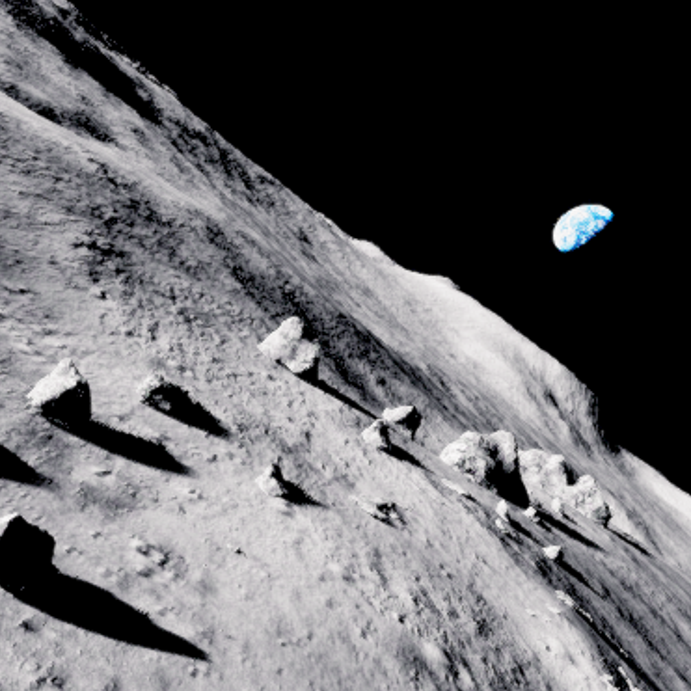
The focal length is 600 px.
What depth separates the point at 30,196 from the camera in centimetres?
5031

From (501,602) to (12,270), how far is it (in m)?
35.0

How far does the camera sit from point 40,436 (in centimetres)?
1910

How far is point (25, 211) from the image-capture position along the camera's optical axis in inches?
1838

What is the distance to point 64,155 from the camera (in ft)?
224

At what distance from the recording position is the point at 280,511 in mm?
25091

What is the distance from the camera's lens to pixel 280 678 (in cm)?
1278

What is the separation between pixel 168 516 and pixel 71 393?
622cm

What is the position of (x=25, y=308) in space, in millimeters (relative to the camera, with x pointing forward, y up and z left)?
(34198, 2155, 19172)

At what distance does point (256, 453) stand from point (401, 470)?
59.9 ft

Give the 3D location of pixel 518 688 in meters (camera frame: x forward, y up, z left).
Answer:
(21.62, -12.78, -6.38)

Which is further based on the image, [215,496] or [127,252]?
[127,252]

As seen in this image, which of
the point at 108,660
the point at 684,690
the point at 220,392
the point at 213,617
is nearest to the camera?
the point at 108,660

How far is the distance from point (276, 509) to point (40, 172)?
157 ft

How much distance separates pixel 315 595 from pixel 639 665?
114ft

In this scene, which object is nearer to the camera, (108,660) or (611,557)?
(108,660)

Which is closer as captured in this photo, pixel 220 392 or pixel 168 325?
pixel 220 392

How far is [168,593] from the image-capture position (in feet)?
44.9

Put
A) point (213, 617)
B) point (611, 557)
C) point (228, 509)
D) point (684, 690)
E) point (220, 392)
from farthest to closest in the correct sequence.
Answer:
point (611, 557) > point (684, 690) > point (220, 392) > point (228, 509) > point (213, 617)

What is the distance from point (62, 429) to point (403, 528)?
19.1 meters

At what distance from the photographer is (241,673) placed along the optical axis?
12.1 meters

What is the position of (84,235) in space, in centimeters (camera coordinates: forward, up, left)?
(5212, 958, 2328)

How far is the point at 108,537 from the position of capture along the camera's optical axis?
48.9 ft
